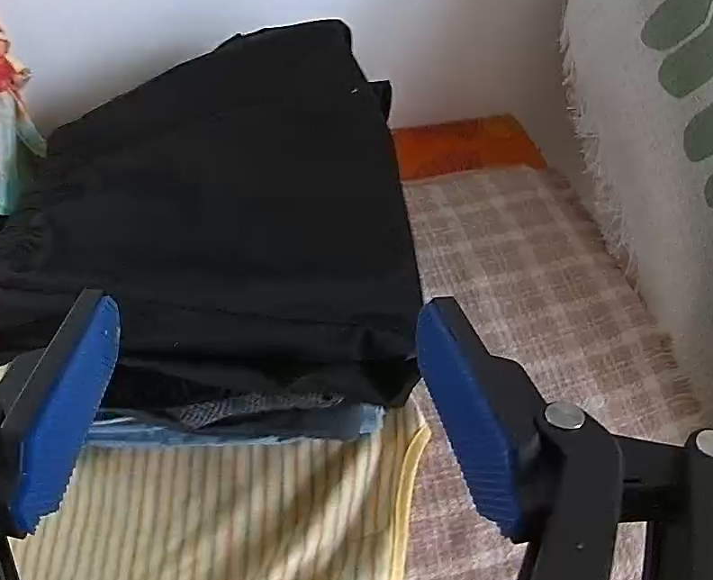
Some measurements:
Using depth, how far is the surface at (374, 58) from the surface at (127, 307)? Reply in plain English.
Straight line: 360 mm.
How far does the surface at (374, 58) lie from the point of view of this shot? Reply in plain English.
The depth is 490 mm.
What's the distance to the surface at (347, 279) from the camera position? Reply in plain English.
It's roughly 237 mm from the lens.
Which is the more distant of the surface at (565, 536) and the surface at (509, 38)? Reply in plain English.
Looks like the surface at (509, 38).
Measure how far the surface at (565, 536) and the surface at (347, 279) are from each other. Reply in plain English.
Roughly 182 mm.
